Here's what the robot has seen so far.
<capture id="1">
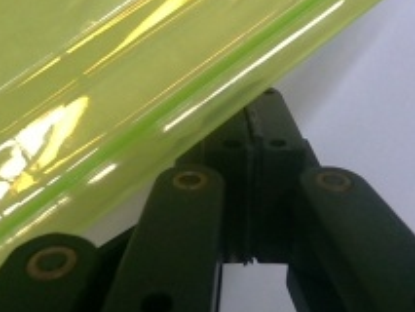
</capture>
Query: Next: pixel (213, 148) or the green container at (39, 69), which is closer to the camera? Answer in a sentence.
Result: Checking pixel (213, 148) against the green container at (39, 69), the one with less depth is pixel (213, 148).
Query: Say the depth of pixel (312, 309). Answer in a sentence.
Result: From where the picture was taken, pixel (312, 309) is about 74 mm away.
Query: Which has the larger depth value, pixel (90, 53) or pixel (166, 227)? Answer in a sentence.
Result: Between pixel (166, 227) and pixel (90, 53), the one that lies farther from the camera is pixel (90, 53).
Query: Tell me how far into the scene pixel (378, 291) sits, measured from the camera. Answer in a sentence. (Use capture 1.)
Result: Seen from the camera, pixel (378, 291) lies at a depth of 53 mm.
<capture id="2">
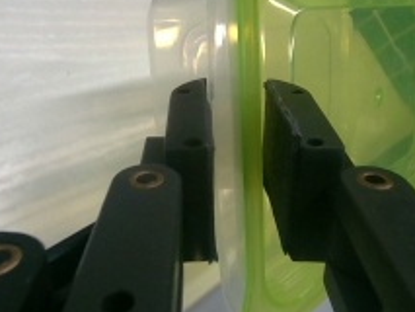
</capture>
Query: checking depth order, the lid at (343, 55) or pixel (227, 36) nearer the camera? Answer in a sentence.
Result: Of the lid at (343, 55) and pixel (227, 36), the one in front from the camera's view is pixel (227, 36).
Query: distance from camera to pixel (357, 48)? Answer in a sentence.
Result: The depth of pixel (357, 48) is 178 mm.
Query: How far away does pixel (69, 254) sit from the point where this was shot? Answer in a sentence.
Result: Pixel (69, 254) has a depth from the camera of 71 mm.
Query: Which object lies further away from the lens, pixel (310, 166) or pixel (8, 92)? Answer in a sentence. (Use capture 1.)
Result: Of pixel (310, 166) and pixel (8, 92), the one farther from the camera is pixel (8, 92).
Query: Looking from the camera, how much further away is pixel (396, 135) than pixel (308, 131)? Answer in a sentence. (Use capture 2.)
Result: Pixel (396, 135) is more remote from the camera than pixel (308, 131) by 115 mm.
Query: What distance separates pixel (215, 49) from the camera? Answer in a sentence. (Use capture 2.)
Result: Pixel (215, 49) is at a depth of 103 mm.
